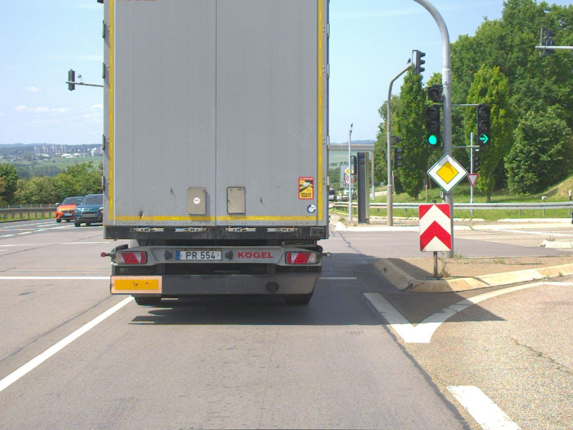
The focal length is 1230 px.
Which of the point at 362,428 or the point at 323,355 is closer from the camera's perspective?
the point at 362,428

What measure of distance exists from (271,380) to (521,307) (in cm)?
756

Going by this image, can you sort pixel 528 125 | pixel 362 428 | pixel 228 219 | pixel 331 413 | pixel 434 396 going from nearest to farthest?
1. pixel 362 428
2. pixel 331 413
3. pixel 434 396
4. pixel 228 219
5. pixel 528 125

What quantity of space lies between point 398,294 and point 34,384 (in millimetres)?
10338

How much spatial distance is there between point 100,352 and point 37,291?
7.35 m

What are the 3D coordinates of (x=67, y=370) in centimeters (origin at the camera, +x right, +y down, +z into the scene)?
(-188, 132, 1051)

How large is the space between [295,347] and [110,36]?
12.5 feet

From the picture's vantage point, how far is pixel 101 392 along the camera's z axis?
9.34 metres

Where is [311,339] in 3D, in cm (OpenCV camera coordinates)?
(26, 130, 1300)

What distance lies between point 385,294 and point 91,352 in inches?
305

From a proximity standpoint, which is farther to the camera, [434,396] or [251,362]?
[251,362]

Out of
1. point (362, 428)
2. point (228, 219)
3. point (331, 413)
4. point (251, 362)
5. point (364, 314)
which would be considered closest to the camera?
point (362, 428)

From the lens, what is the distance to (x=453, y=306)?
657 inches

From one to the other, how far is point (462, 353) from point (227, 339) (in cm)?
249

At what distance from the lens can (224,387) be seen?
9.58 meters

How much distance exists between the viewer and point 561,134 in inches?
2933

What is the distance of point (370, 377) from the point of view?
1007 centimetres

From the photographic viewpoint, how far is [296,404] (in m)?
8.80

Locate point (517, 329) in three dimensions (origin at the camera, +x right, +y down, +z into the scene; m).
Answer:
(2.64, 1.30, 14.05)

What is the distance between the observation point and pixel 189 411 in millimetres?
8525

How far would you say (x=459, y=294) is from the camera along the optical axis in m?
18.5

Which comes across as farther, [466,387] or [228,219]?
[228,219]

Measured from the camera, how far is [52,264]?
2570 cm
